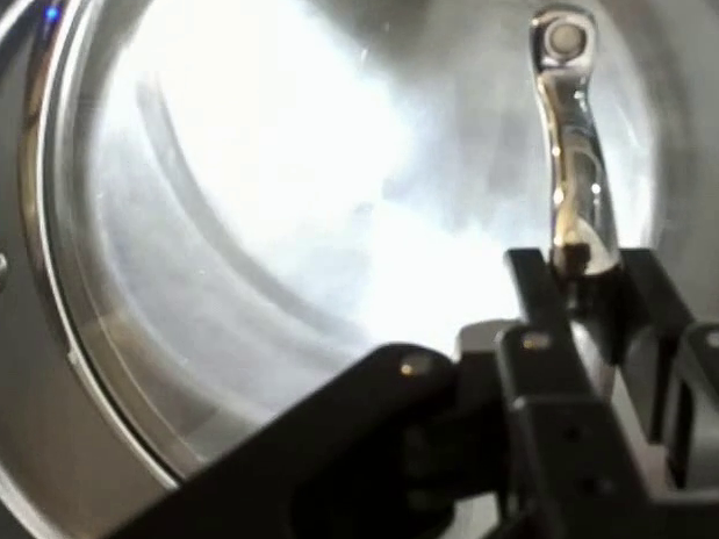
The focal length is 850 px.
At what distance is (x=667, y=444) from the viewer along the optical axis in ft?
0.436

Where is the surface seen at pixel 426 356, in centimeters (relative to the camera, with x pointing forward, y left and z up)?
(12.0, -1.0, -1.2)

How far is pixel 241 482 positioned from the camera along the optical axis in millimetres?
99

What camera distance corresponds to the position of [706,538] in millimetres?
89

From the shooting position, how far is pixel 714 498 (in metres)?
0.095

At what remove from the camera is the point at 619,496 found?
87 mm

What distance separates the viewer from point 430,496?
0.406 ft

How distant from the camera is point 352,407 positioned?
4.39 inches

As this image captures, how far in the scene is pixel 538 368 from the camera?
0.394 feet

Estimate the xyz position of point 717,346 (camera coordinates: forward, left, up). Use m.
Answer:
(0.123, -0.053, -0.011)

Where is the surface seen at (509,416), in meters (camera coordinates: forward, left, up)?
(0.110, -0.019, -0.019)

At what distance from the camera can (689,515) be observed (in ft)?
0.302
